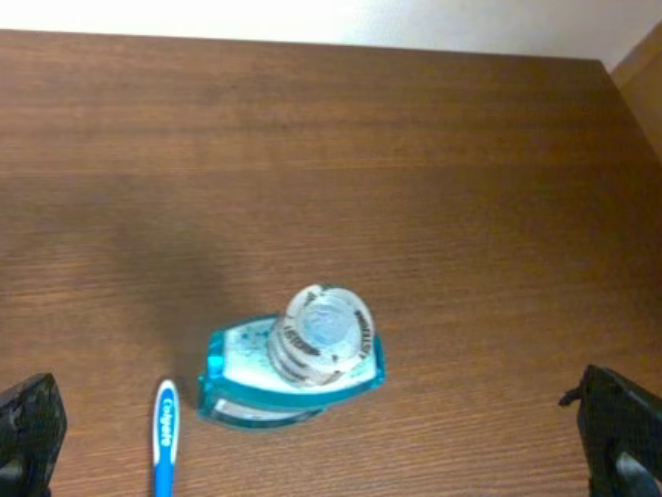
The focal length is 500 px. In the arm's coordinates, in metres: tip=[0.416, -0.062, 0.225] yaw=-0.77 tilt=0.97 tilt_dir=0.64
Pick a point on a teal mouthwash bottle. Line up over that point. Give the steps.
Teal mouthwash bottle: pixel (296, 360)
Going straight down, the gripper lands at: (208, 471)
Offset right in the picture ≈ 0.016 m
Offset up in the picture ≈ 0.027 m
Picture right, in the arm's axes = (cos(yaw), sin(yaw)) = (cos(-0.77), sin(-0.77)) = (0.718, -0.696)
Picture up, in the arm's axes = (-sin(yaw), cos(yaw)) = (0.696, 0.718)
Move = offset right × picture right + offset up × picture up = 0.016 × (0.718, -0.696) + 0.027 × (0.696, 0.718) = (0.030, 0.008) m
Goal = tip + move = (0.416, -0.062) + (0.030, 0.008) = (0.446, -0.054) m
Length of the move = √(0.030² + 0.008²) = 0.031 m
Lined up before moving (within 0.02 m)? 0.031 ≥ 0.02, so no
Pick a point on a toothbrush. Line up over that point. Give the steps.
Toothbrush: pixel (168, 398)
Going straight down, the gripper lands at: (208, 471)
Offset right in the picture ≈ -0.028 m
Offset up in the picture ≈ 0.038 m
Picture right, in the arm's axes = (cos(yaw), sin(yaw)) = (cos(-0.77), sin(-0.77)) = (0.718, -0.696)
Picture up, in the arm's axes = (-sin(yaw), cos(yaw)) = (0.696, 0.718)
Move = offset right × picture right + offset up × picture up = -0.028 × (0.718, -0.696) + 0.038 × (0.696, 0.718) = (0.006, 0.047) m
Goal = tip + move = (0.416, -0.062) + (0.006, 0.047) = (0.422, -0.015) m
Length of the move = √(0.006² + 0.047²) = 0.047 m
Lined up before moving (within 0.02 m)? 0.047 ≥ 0.02, so no
